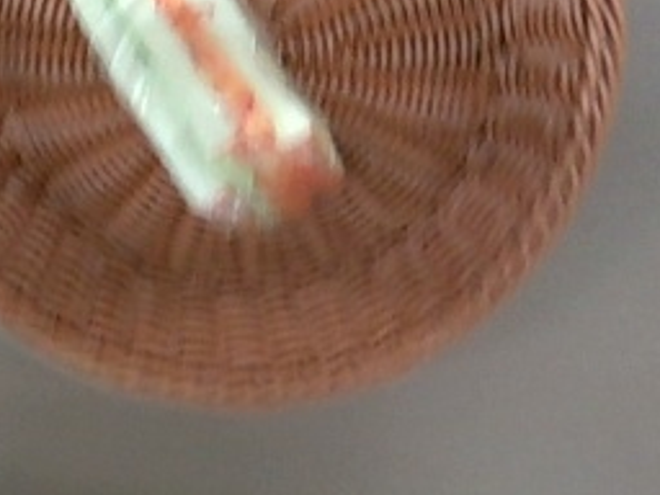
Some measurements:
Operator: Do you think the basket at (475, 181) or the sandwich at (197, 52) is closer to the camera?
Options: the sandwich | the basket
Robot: the sandwich
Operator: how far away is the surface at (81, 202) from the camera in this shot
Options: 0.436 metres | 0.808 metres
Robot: 0.436 metres
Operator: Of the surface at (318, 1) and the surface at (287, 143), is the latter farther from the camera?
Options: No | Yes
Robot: No
